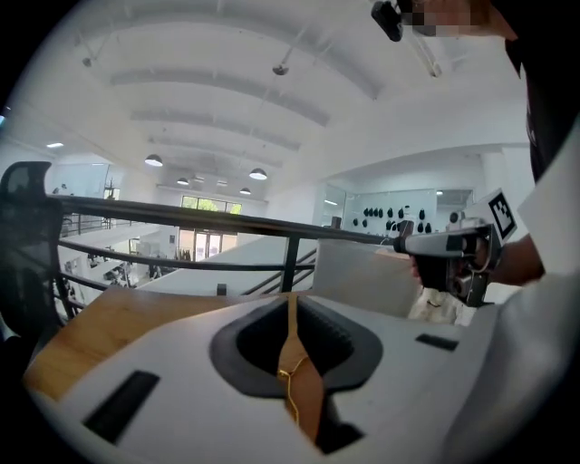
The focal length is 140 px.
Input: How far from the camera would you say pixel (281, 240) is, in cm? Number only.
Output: 228.3
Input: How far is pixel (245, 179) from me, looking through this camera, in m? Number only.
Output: 6.112
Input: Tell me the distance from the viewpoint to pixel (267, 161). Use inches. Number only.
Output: 203.0
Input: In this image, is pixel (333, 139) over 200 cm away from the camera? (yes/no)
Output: Yes.
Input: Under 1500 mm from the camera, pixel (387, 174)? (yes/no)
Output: No.
